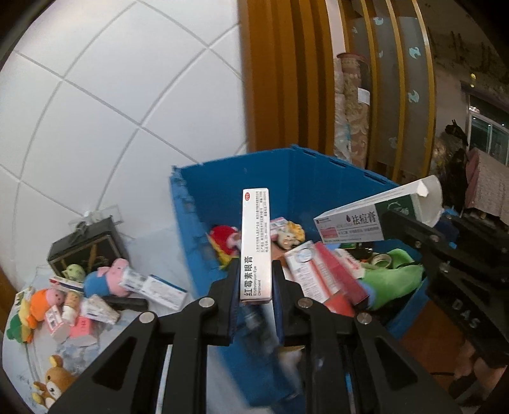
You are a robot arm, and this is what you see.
The slim white eye-ointment box at (255, 246) is approximately 1.7cm in width.
